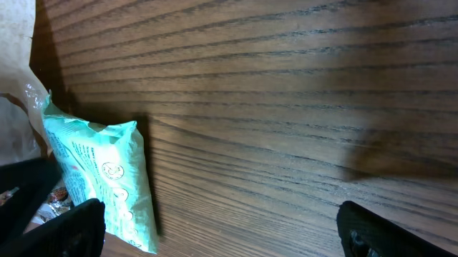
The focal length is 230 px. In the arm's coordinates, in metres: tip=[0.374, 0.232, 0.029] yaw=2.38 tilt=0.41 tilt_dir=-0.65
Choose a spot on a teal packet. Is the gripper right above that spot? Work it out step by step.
Teal packet: at (99, 153)
Where the gripper would land: (253, 165)
Error right in the picture ≈ -0.083 m
Error up in the picture ≈ 0.001 m
Picture right, in the arm's axes = (cos(yaw), sin(yaw)) = (cos(2.38), sin(2.38)) = (-0.724, 0.690)
Picture up, in the arm's axes = (-sin(yaw), cos(yaw)) = (-0.690, -0.724)
Move = error right * picture right + error up * picture up = -0.083 * (-0.724, 0.690) + 0.001 * (-0.690, -0.724) = (0.059, -0.058) m
New position = tip + move = (0.374, 0.232) + (0.059, -0.058) = (0.433, 0.174) m
Distance to move = sqrt(0.059^2 + (-0.058)^2) = 0.083 m
Lined up (within 0.02 m)? 0.083 >= 0.02, so no
